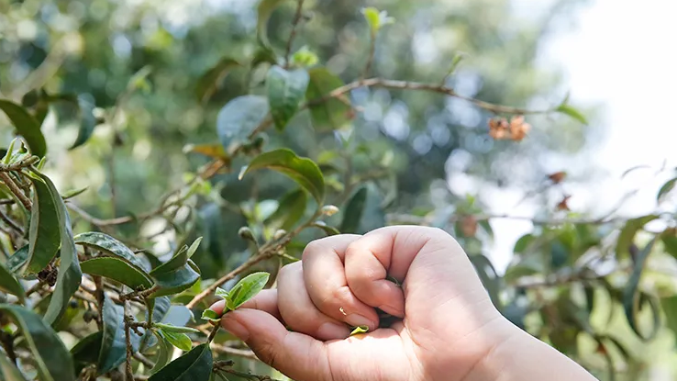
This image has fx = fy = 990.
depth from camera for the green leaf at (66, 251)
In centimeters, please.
approximately 30.3 cm
